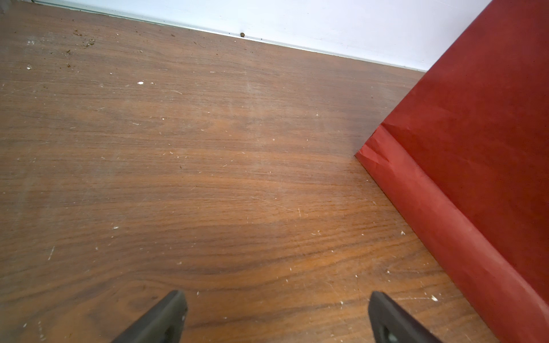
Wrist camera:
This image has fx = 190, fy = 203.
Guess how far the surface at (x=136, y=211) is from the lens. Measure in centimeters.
16 centimeters
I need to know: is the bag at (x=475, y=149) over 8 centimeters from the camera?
yes
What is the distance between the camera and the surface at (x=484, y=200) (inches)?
6 inches
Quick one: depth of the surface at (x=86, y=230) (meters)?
0.15 meters
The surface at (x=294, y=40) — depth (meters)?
0.39 meters
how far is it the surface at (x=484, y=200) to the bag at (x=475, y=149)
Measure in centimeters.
4 centimeters
